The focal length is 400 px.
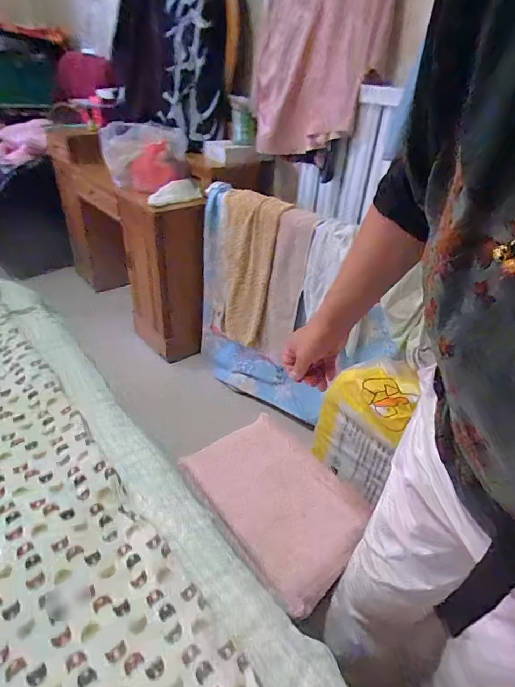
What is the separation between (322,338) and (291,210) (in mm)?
748

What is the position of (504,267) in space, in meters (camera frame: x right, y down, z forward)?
(0.110, -0.034, 0.177)

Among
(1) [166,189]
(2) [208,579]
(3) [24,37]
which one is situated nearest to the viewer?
(2) [208,579]

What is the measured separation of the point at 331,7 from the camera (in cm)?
98.2

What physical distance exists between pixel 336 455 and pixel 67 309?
1.550m

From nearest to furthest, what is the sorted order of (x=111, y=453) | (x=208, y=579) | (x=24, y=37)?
(x=208, y=579)
(x=111, y=453)
(x=24, y=37)

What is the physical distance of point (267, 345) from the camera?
134.6cm

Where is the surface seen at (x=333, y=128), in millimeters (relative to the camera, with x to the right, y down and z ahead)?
(213, -608, 1125)

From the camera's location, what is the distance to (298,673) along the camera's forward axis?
0.404 metres

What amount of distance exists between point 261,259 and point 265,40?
599 mm

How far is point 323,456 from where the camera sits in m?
1.061

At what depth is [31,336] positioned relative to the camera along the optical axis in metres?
0.800

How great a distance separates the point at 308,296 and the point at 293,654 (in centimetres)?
86.6

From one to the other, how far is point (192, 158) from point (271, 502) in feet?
3.858

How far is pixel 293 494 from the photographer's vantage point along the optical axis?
2.427 feet

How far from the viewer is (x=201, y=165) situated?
1.352 metres

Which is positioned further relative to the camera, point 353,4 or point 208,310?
point 208,310

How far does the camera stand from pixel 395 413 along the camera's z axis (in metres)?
0.818

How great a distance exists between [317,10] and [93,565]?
1313mm

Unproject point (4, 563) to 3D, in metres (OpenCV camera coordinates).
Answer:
(-0.289, 0.251, 0.456)

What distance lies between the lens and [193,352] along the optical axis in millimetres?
1699

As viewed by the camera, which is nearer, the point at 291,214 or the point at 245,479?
the point at 245,479
